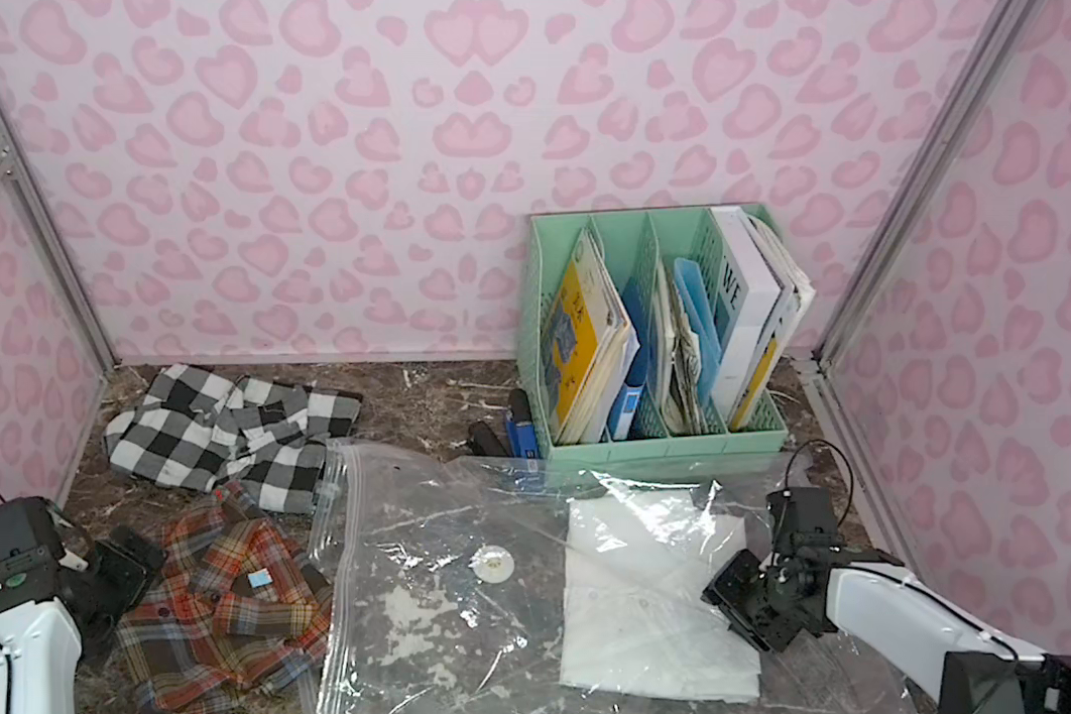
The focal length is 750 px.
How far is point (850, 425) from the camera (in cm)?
120.1
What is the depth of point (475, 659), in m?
0.912
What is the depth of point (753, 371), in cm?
104.0
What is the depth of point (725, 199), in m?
1.058
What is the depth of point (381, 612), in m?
0.955
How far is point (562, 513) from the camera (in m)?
1.036
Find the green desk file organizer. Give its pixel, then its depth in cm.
(639, 334), 90.3 cm
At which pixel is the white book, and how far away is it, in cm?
(746, 349), 101.1 cm
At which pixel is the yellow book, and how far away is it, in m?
(591, 342), 0.956 m
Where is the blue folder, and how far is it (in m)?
(696, 309), 0.946 m
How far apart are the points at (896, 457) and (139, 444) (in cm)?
110.8
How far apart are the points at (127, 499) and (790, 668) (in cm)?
89.2
